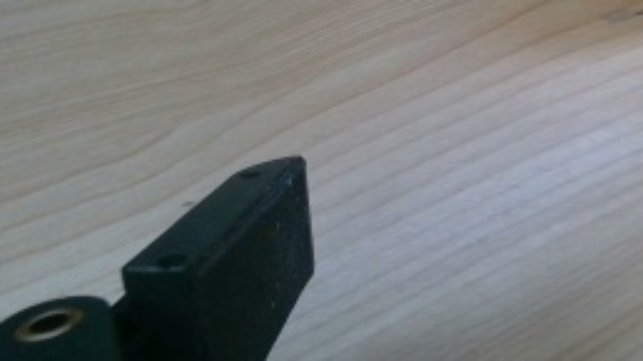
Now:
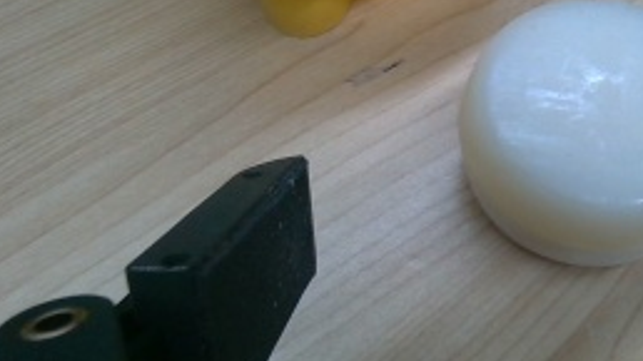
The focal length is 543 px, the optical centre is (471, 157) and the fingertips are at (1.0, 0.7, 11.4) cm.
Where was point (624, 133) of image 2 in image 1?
out of view
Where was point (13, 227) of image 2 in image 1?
[330, 87]
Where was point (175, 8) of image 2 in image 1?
out of view
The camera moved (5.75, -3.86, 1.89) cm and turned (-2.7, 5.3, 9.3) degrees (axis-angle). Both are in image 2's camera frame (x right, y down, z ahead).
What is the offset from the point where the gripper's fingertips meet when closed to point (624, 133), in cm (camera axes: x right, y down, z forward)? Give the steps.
In image 1: out of view, so can't triangulate
Depth ≈ 11.9 cm
Right of the camera = (x - centre x) · depth / focal length = (624 - 471) · 11.9 / 543 = 3.4 cm
Down from the camera = (y - centre y) · depth / focal length = (133 - 157) · 11.9 / 543 = -0.5 cm
Offset = (right, down, depth) - fingertips = (3.4, -0.5, 11.9) - (1.0, 0.7, 11.4) = (2.4, -1.2, 0.5) cm
If I closed now, would that point be between the fingertips? maybe
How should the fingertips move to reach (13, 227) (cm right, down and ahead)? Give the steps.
In image 1: (330, 87)
Lens distortion: small
Corrected for the turn = (330, 87) rotated by (2.7, -5.3, -9.3) degrees = (262, 87)
Disparity in x = 262 - 13 = 249 px
Pixels from centre = 262 - 471 = -209 px
Depth = (focal length · move right - pixels from centre · move ahead) / disparity = (543 · 5.75 - (-209) · 1.89) / 249 = (3122.25 - (-395.01)) / 249 = 3517.26 / 249 = 14.1 cm
Right of the camera = (x - centre x) · depth / focal length = (13 - 471) · 14.1 / 543 = -11.9 cm
Down from the camera = (y - centre y) · depth / focal length = (227 - 157) · 14.1 / 543 = 1.8 cm
Offset = (right, down, depth) - fingertips = (-11.9, 1.8, 14.1) - (1.0, 0.7, 11.4) = (-12.9, 1.1, 2.7) cm
If I closed now, would that point be between the fingertips? no
